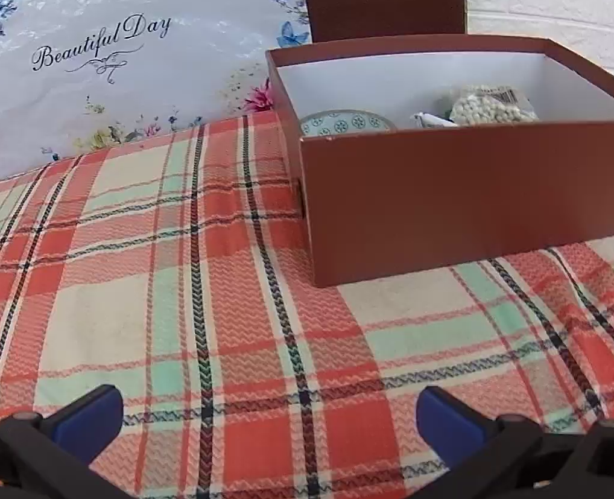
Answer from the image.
| greater camera distance (the spot at x=368, y=230, the spot at x=491, y=77) | the spot at x=491, y=77 |
| the spot at x=69, y=99 distance to camera | 0.458 m |
| farther item, the spot at x=441, y=317 vs the spot at x=196, y=230 | the spot at x=196, y=230 |
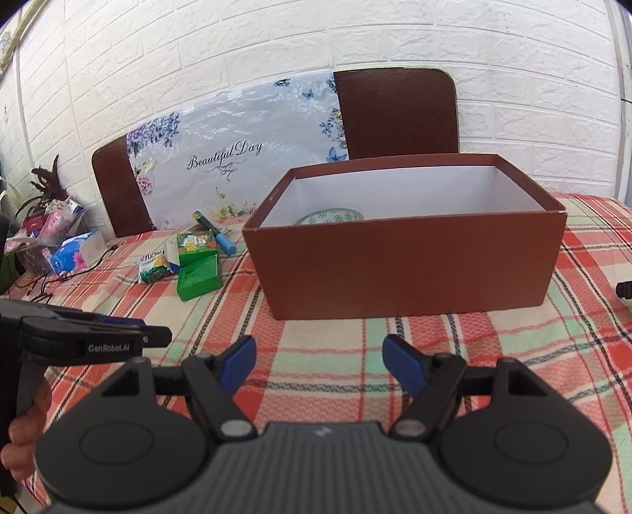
| greater camera distance (the spot at x=81, y=254, the spot at x=564, y=347) | the spot at x=81, y=254 |
| the spot at x=447, y=59 distance to camera | 0.386 m |
| farther item, the spot at x=105, y=412 vs the spot at x=281, y=119 | the spot at x=281, y=119 |
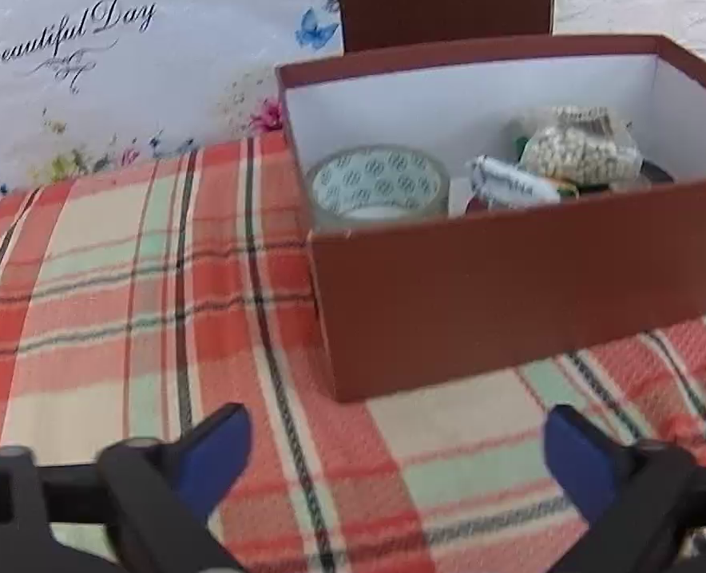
| greater camera distance (the spot at x=7, y=460, the spot at x=514, y=154) | the spot at x=514, y=154 |
| the spot at x=546, y=69 distance to camera | 0.374 m |
| farther item, the spot at x=414, y=345 vs the spot at x=265, y=92 | the spot at x=265, y=92 |
